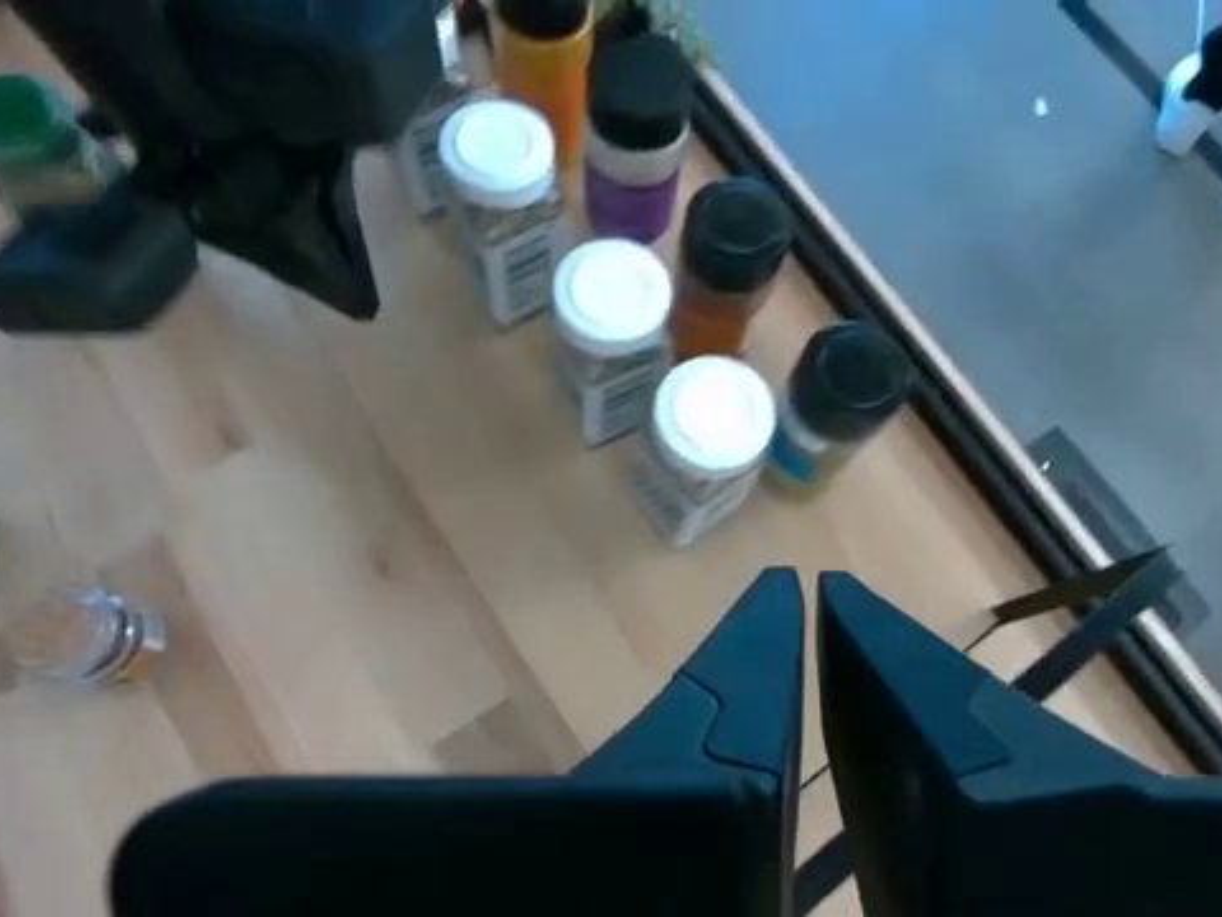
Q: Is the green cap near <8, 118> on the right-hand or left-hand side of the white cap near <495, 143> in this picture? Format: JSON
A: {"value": "left"}
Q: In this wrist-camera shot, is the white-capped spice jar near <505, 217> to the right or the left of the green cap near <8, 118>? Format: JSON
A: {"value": "right"}
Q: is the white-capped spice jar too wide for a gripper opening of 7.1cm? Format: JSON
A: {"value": false}
